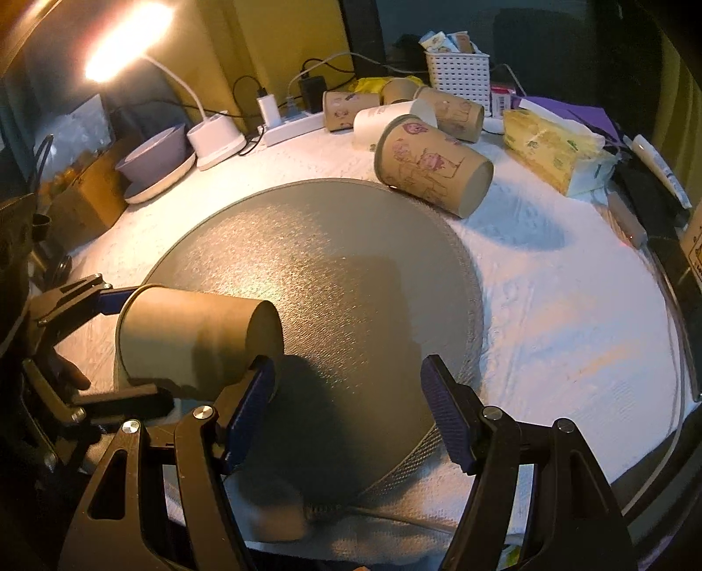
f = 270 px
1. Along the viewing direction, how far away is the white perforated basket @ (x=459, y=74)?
Looking through the camera, the white perforated basket @ (x=459, y=74) is about 11.6 in away.
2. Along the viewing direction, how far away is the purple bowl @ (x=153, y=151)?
Looking through the camera, the purple bowl @ (x=153, y=151) is about 13.0 in away.
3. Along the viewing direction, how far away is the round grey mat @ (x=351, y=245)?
Looking through the camera, the round grey mat @ (x=351, y=245) is about 7.8 in away.
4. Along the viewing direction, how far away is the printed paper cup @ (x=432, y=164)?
Looking through the camera, the printed paper cup @ (x=432, y=164) is about 6.8 in away.
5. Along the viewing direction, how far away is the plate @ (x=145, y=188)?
Looking through the camera, the plate @ (x=145, y=188) is about 14.8 in away.
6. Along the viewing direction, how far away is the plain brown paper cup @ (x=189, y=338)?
Looking through the camera, the plain brown paper cup @ (x=189, y=338) is about 4.1 in away.
